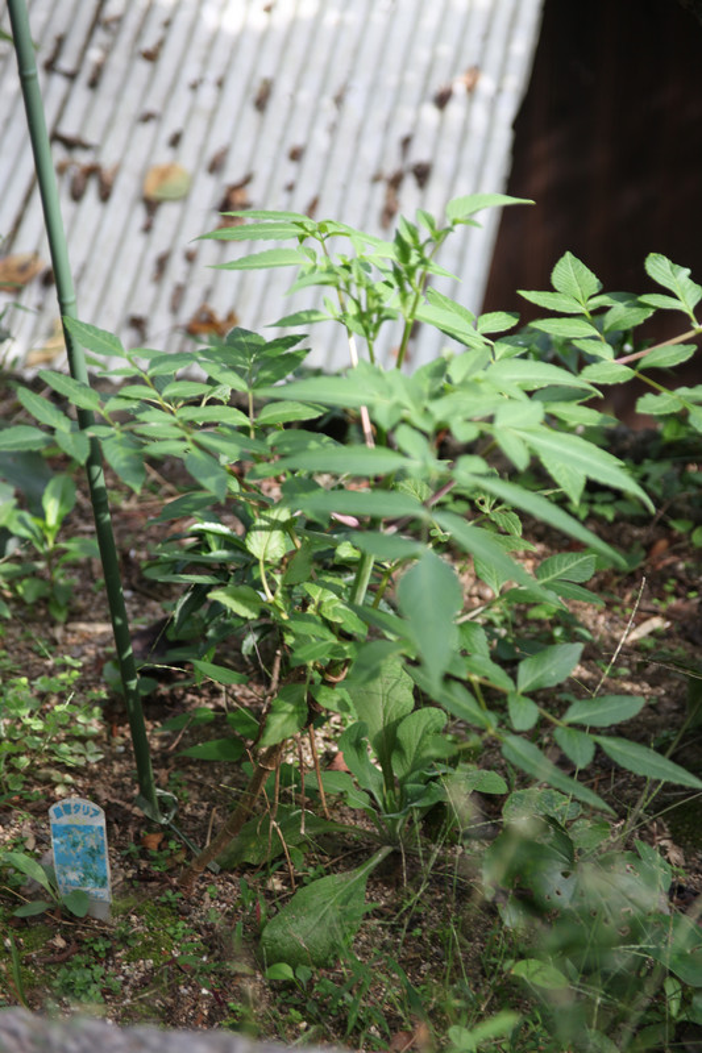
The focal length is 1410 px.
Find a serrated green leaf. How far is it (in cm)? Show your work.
Location: (584, 460)
Endpoints: (515, 429), (652, 504)
Size in pixels = √((652 − 515)² + (504 − 429)²) = 156 px
Real size ≈ 9.9 cm
Distance = focal length × real size / size in pixels = 1410 × 9.9 / 156 = 89.5 cm
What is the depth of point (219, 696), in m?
1.569
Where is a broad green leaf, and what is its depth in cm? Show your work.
Location: (545, 513)
Endpoints: (474, 477), (626, 564)
Size in pixels = √((626 − 474)² + (564 − 477)²) = 175 px
Real size ≈ 10.3 cm
Distance = focal length × real size / size in pixels = 1410 × 10.3 / 175 = 83.0 cm
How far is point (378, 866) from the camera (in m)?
1.315
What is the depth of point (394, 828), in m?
1.282
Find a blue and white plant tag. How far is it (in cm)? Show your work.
Location: (82, 852)
Endpoints: (69, 798), (96, 916)
Size in pixels = √((96 − 69)² + (916 − 798)²) = 121 px
Real size ≈ 10.2 cm
Distance = focal length × real size / size in pixels = 1410 × 10.2 / 121 = 118.9 cm
